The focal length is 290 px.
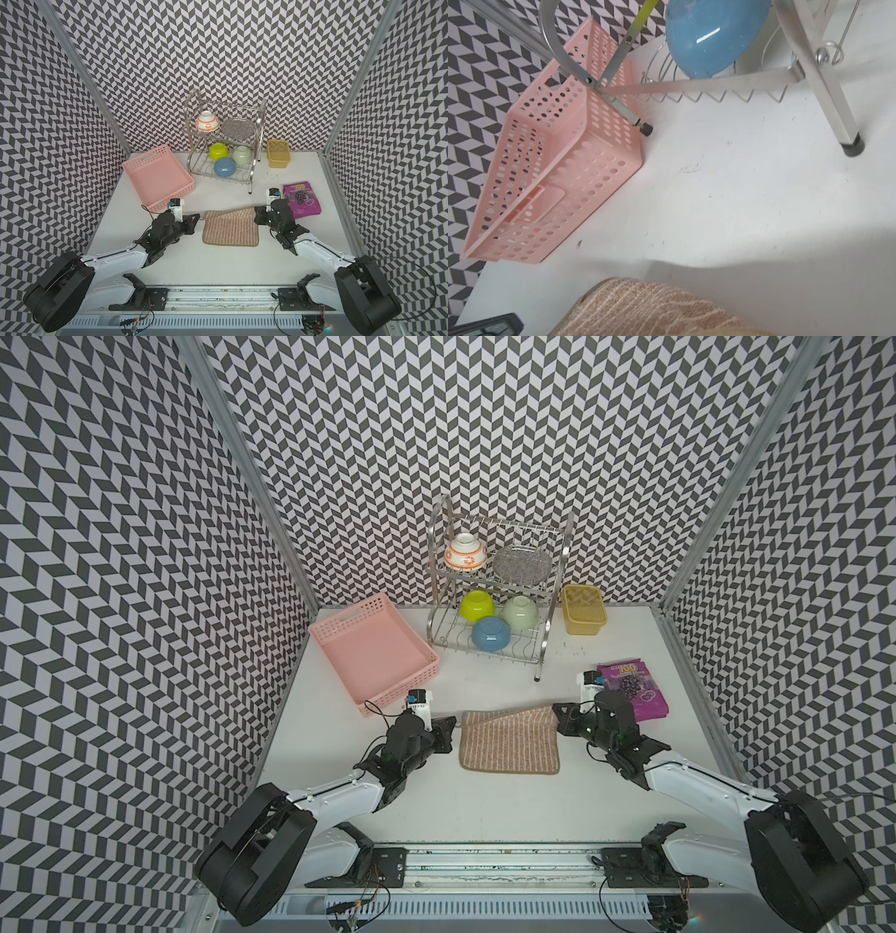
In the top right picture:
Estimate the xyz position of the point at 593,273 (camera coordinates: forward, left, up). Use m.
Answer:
(0.360, 0.085, -0.115)

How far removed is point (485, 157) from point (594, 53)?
39.0cm

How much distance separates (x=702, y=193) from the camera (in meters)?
0.287

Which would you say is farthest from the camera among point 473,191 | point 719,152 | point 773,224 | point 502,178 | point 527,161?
point 473,191

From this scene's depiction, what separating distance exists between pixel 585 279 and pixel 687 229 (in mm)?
155

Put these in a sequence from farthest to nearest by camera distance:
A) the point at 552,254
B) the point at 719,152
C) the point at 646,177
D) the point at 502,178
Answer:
the point at 502,178 → the point at 552,254 → the point at 646,177 → the point at 719,152

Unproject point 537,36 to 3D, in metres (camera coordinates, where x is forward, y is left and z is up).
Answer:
(0.809, 0.290, 0.281)

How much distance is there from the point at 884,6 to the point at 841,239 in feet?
0.666

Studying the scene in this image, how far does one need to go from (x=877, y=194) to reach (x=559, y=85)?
652 mm

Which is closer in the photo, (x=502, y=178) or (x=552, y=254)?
(x=552, y=254)

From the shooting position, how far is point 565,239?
443 mm

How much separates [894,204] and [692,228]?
0.175m

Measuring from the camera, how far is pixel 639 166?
0.388 m

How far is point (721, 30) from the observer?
247mm

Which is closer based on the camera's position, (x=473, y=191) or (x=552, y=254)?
(x=552, y=254)

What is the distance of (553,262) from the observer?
1.437 feet

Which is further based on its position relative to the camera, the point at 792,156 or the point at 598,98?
the point at 598,98

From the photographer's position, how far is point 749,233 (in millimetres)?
226

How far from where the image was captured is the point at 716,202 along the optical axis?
0.882ft

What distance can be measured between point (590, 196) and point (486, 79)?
1.608 feet

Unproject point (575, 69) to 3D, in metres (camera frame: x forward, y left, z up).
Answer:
(0.388, 0.104, 0.105)

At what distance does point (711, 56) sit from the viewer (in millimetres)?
262

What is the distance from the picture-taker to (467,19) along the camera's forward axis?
756 millimetres
